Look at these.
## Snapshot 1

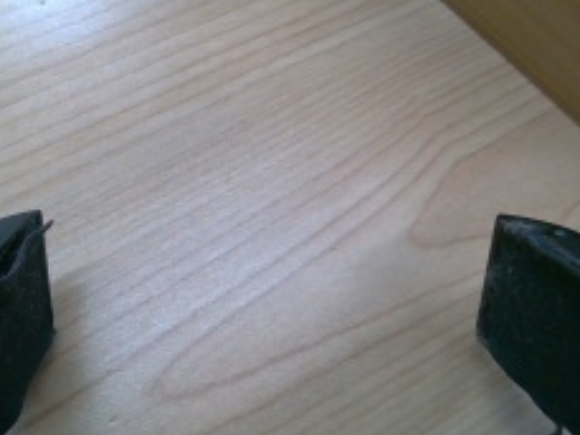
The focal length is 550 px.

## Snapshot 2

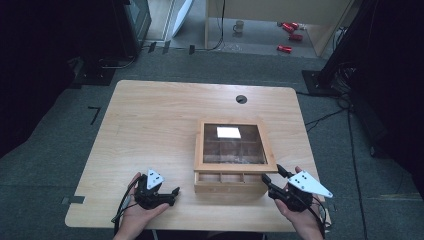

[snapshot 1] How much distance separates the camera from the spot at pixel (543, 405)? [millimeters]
87
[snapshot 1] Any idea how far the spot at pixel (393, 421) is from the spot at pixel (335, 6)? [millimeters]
108
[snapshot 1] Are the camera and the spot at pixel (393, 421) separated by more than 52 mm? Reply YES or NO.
YES
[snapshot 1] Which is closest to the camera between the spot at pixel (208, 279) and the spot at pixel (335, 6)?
spot at pixel (208, 279)
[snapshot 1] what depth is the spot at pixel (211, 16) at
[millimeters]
147
